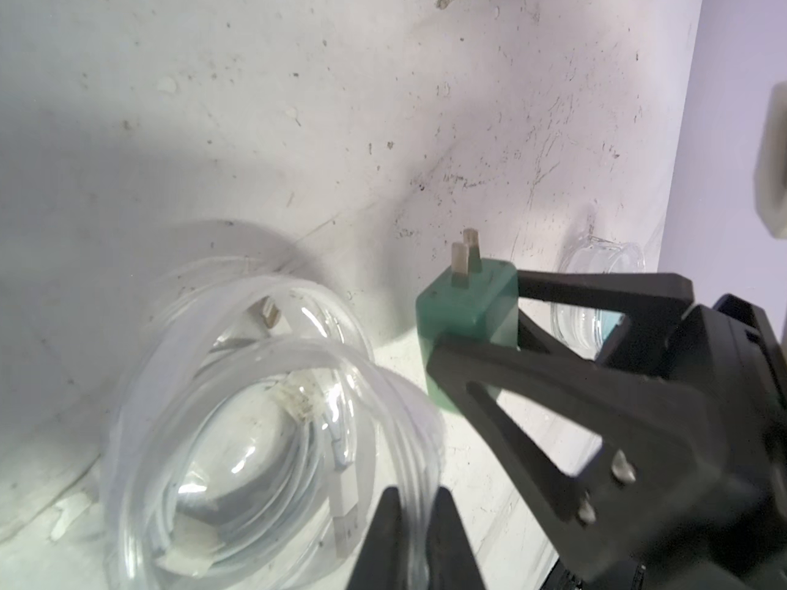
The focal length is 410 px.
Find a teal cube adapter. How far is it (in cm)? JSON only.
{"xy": [466, 303], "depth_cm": 14.0}
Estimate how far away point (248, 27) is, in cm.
11.2
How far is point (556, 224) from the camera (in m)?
0.300
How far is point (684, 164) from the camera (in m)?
0.655
